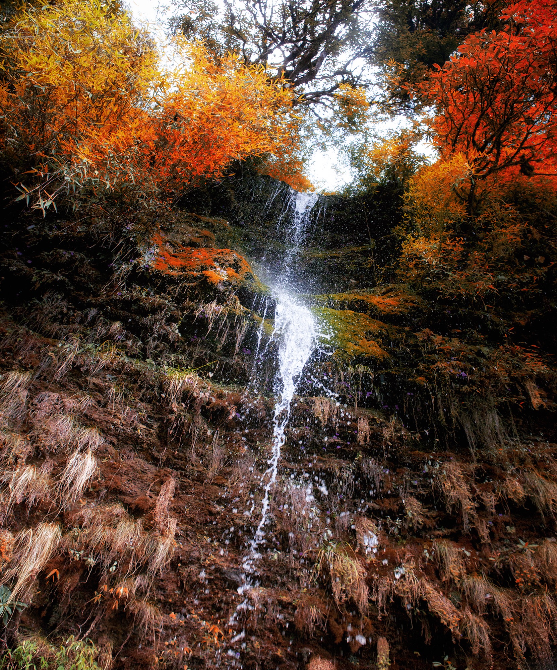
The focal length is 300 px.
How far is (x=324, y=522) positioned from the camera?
4.36m

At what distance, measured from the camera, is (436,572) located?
3.87m

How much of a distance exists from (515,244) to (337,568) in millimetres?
6652

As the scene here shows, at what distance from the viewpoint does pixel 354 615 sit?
145 inches

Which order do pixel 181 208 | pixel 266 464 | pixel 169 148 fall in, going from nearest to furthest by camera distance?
1. pixel 266 464
2. pixel 169 148
3. pixel 181 208

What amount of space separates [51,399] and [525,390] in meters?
7.18

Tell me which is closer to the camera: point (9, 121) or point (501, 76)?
point (9, 121)

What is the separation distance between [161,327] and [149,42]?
202 inches

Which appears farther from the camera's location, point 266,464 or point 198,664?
point 266,464

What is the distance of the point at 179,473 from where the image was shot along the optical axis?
4.30 m

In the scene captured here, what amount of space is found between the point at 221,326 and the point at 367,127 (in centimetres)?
1178

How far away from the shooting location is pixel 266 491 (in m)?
4.50

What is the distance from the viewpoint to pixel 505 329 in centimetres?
558

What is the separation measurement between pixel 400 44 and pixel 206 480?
1565cm

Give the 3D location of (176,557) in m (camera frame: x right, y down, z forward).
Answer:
(-1.29, 2.82, 3.75)

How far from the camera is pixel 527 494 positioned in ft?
13.5

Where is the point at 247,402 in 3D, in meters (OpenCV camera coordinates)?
(-0.53, 1.16, 5.12)

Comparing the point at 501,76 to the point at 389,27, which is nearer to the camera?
the point at 501,76

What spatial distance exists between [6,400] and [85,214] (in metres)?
3.37

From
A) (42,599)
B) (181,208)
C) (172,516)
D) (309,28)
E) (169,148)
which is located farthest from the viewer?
(309,28)

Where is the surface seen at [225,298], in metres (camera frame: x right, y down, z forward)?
(-1.02, -0.70, 5.67)

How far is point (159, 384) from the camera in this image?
4.61 metres

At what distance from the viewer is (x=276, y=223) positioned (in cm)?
1042
